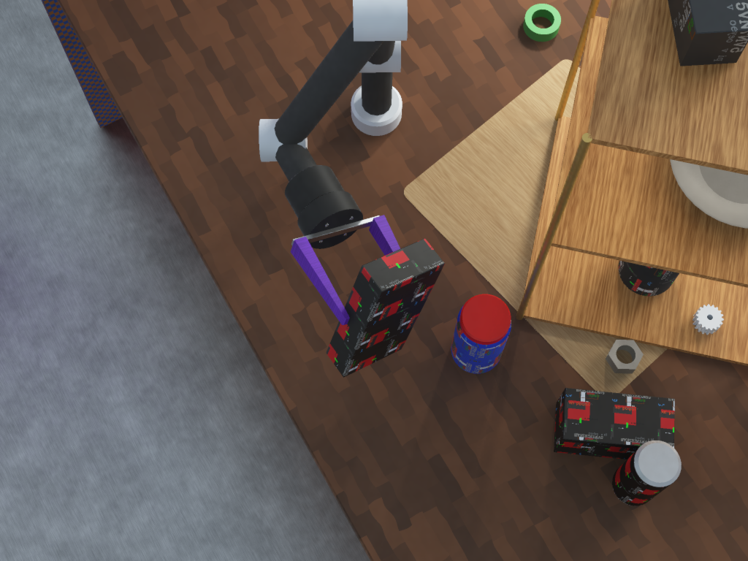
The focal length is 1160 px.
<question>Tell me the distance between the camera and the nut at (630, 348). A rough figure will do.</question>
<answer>147 cm</answer>
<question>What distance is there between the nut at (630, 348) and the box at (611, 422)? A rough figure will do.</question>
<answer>13 cm</answer>
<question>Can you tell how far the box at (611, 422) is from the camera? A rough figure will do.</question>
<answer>138 cm</answer>
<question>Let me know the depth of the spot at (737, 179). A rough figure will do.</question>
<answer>129 cm</answer>
